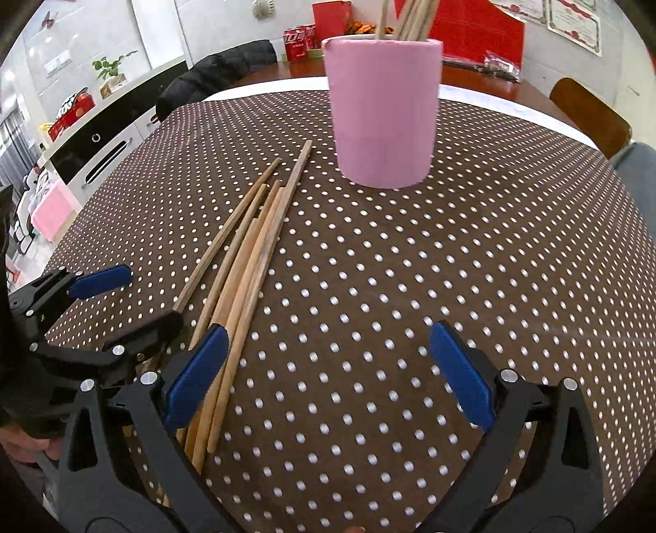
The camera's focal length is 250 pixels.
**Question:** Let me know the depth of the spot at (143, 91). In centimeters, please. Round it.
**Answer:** 77

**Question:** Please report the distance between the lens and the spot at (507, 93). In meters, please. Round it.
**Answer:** 0.34

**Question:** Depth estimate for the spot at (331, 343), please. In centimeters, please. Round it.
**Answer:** 12

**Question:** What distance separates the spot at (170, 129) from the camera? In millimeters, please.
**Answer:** 369

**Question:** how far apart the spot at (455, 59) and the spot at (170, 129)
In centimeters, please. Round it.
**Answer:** 76

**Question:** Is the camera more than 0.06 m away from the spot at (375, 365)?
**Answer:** yes

